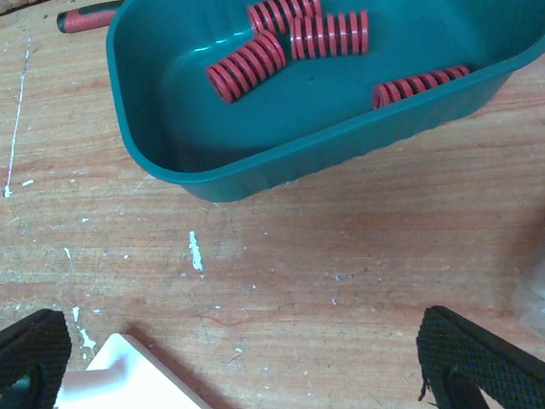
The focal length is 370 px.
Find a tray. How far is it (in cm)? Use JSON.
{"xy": [224, 174], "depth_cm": 18.8}
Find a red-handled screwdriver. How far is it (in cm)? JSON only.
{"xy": [89, 16], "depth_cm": 33.3}
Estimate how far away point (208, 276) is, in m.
0.237
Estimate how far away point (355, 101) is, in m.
0.255
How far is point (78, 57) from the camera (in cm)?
33.9
